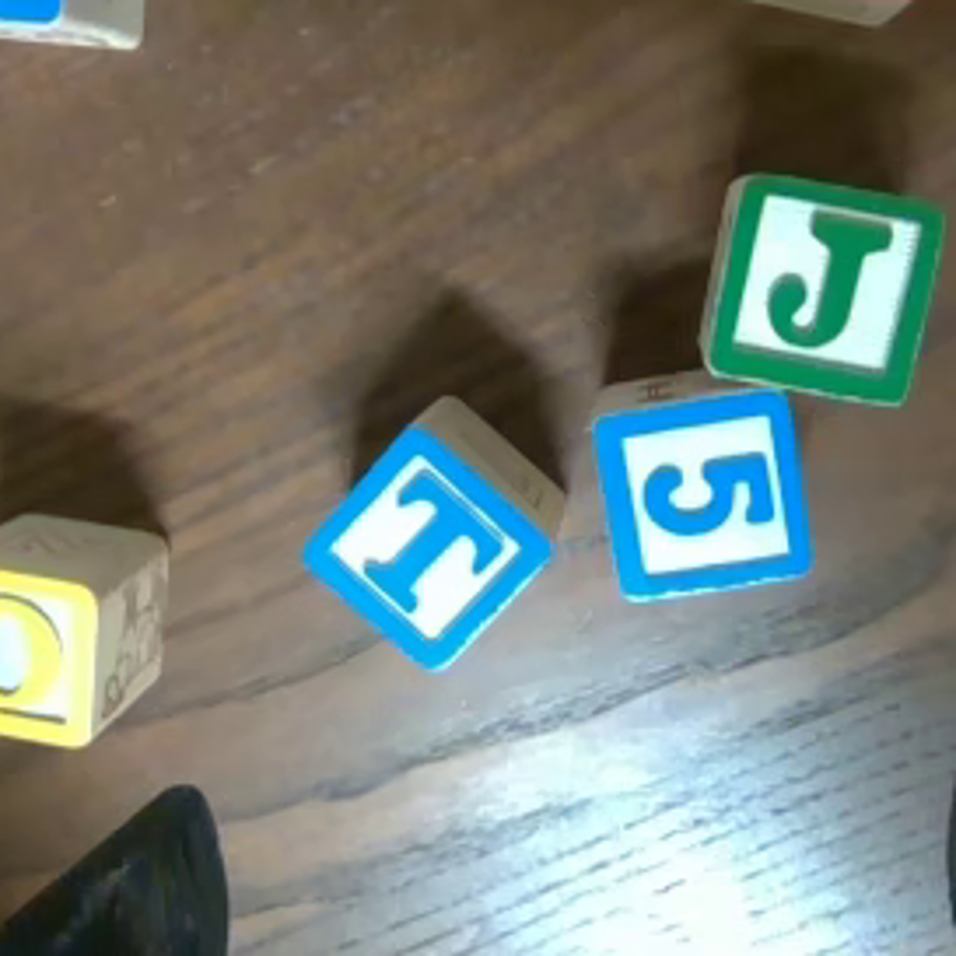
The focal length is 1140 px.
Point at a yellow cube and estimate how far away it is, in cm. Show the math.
Pixel: (47, 597)
Opposite edges: (25, 737), (61, 519)
Apparent size = √((61 − 25)² + (737 − 519)²) = 221 px
Real size ≈ 3.9 cm
Depth = focal length × real size / apparent size = 1140 × 3.9 / 221 = 20.1 cm
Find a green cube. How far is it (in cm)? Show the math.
Pixel: (824, 274)
Opposite edges: (717, 269), (927, 309)
Apparent size = √((927 − 717)² + (309 − 269)²) = 214 px
Real size ≈ 3.1 cm
Depth = focal length × real size / apparent size = 1140 × 3.1 / 214 = 16.5 cm
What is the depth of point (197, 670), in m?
0.222
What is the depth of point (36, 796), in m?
0.230
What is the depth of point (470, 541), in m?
0.179
